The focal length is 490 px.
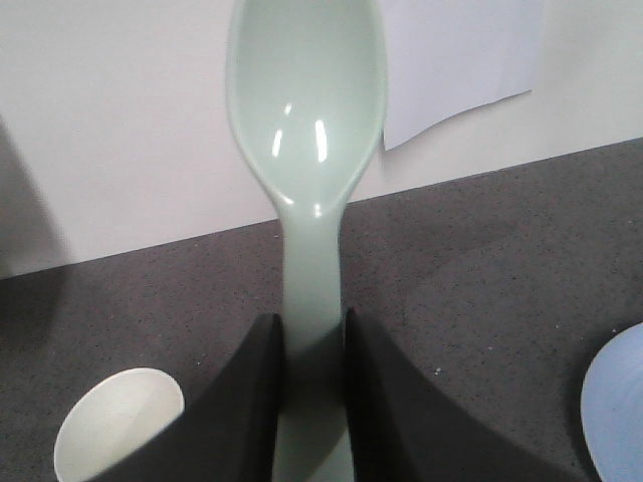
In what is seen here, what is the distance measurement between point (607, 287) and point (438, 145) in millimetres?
257

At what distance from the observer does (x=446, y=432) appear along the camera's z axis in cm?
6.9

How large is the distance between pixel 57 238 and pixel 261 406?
0.69 meters

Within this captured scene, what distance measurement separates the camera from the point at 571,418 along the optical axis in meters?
0.42

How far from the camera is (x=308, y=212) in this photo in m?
0.12

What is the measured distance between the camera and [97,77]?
552 millimetres

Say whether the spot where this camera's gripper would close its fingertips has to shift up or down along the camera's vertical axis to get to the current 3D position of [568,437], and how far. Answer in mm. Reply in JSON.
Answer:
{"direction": "down", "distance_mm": 149}

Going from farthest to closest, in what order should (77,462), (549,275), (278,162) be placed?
(549,275), (77,462), (278,162)

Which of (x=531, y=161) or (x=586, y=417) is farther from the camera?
(x=531, y=161)

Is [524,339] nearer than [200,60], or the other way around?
[524,339]

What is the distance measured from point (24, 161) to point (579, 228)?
2.177ft

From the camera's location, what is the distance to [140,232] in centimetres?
68.9

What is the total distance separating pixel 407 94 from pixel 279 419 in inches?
21.01

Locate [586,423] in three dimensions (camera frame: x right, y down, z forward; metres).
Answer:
(0.211, 0.159, 0.388)

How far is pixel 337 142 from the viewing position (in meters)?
0.13

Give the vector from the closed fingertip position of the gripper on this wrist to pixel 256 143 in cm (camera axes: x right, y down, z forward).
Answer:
(-1.5, -5.0, 0.7)

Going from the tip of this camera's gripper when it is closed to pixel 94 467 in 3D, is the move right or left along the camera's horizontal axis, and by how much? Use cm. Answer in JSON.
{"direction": "left", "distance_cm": 15.8}

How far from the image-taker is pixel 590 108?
0.64m

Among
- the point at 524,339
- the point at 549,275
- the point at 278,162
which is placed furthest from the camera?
the point at 549,275

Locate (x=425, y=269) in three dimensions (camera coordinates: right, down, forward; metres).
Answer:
(0.130, 0.059, 0.573)

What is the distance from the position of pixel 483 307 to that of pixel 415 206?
0.18 metres

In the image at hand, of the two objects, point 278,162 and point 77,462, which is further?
point 77,462

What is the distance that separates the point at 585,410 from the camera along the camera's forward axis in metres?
0.40

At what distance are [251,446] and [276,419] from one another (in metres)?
0.03

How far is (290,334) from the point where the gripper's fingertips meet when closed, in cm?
1.2

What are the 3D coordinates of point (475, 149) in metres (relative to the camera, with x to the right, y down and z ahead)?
(0.216, -0.093, 0.663)

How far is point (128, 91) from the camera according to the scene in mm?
567
